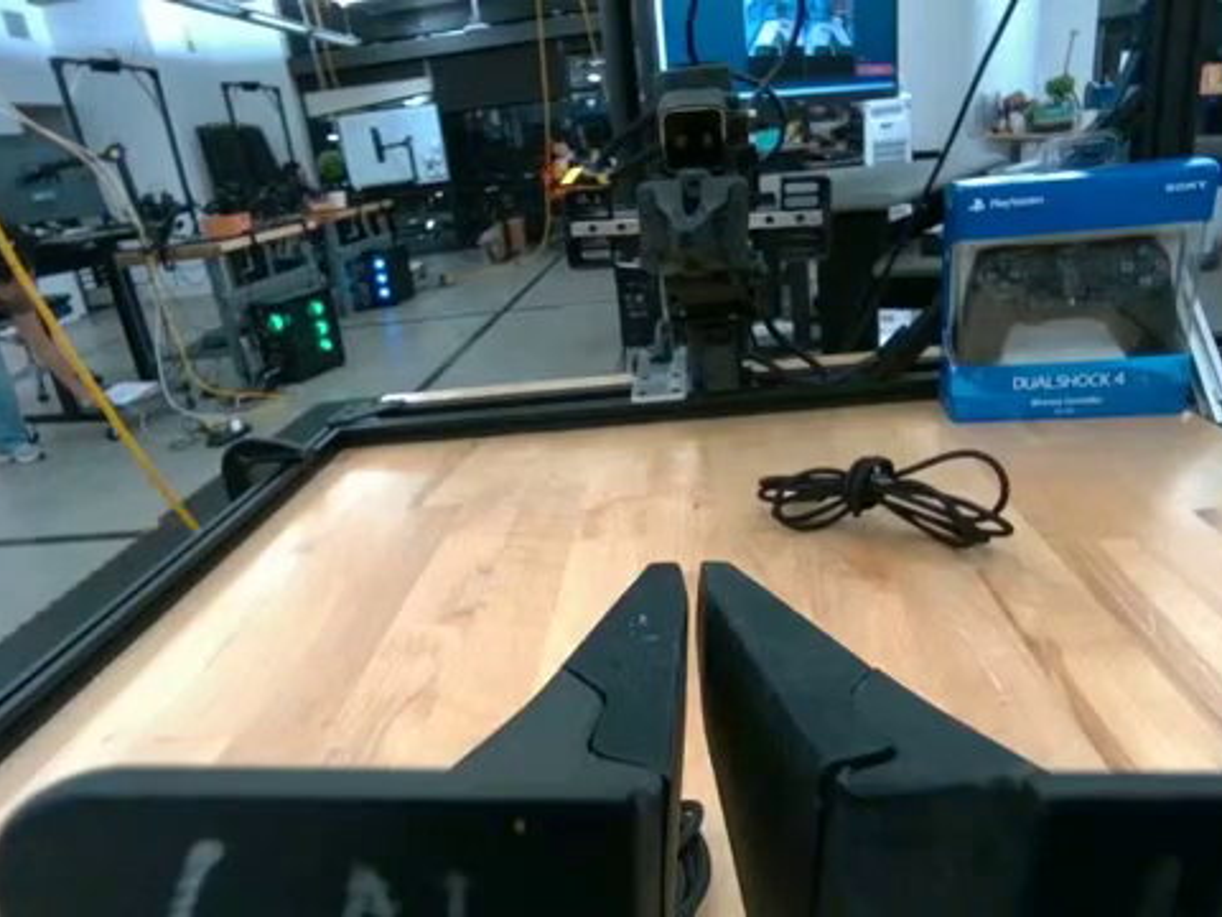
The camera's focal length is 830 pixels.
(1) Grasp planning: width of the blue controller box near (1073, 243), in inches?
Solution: 6.8 inches
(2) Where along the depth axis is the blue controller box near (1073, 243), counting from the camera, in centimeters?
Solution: 60.8 centimeters
